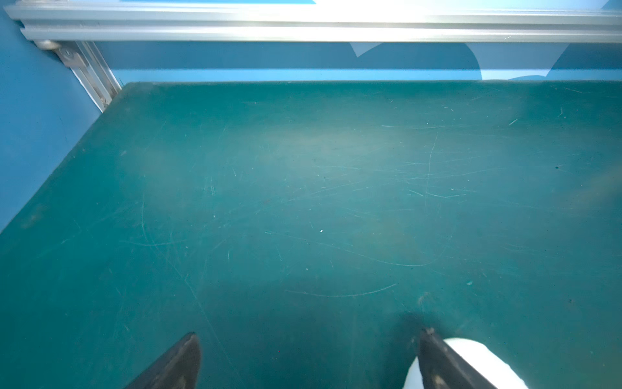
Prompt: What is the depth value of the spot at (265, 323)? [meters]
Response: It's 0.151 m away.

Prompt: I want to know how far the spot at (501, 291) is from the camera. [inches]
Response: 6.7 in from the camera.

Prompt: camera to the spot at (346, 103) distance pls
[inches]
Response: I'd estimate 12.5 in.

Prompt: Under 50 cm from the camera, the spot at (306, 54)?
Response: yep

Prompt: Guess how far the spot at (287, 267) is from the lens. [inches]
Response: The depth is 6.9 in.

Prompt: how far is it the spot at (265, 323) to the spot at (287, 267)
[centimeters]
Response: Approximately 4.1 cm.

